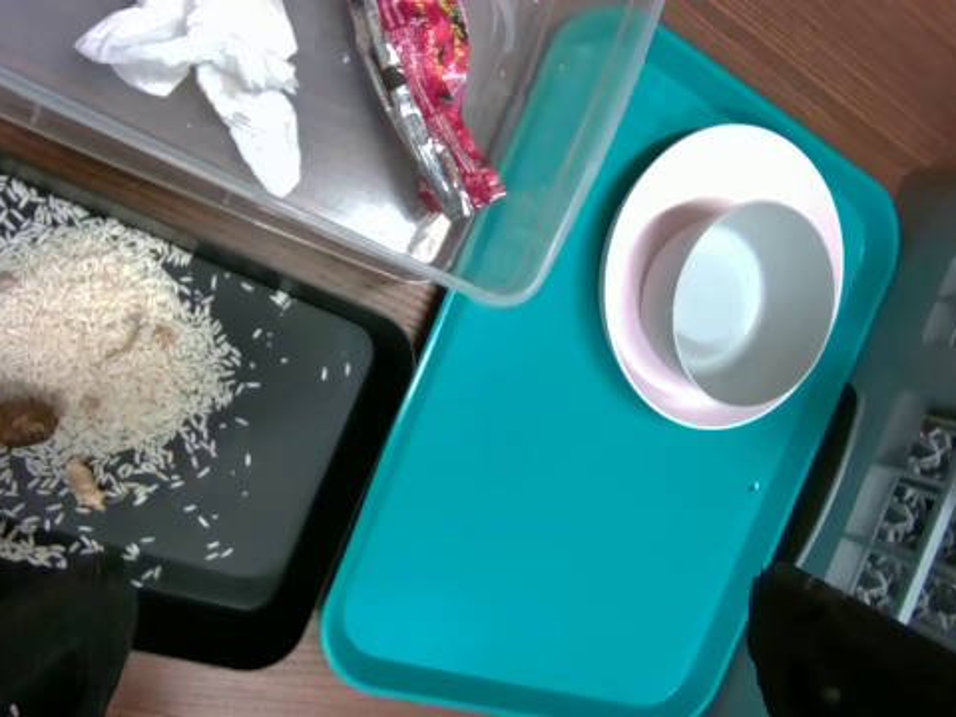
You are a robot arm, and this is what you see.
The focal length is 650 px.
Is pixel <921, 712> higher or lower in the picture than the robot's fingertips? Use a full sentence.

In the picture, pixel <921, 712> appears lower than the robot's fingertips.

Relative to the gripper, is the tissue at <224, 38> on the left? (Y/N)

Y.

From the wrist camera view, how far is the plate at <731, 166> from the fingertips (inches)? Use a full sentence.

Measured at the fingertips, my distance to the plate at <731, 166> is 15.1in.

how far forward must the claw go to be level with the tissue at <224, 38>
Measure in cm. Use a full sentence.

Only counting the approach direction, the tissue at <224, 38> is forward of the fingertip plane by 21.7cm.

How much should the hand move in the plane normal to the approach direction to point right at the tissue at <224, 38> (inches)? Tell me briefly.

Move the gripper 3.5in left and 2.9in up.

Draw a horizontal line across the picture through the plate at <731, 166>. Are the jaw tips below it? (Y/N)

Y.

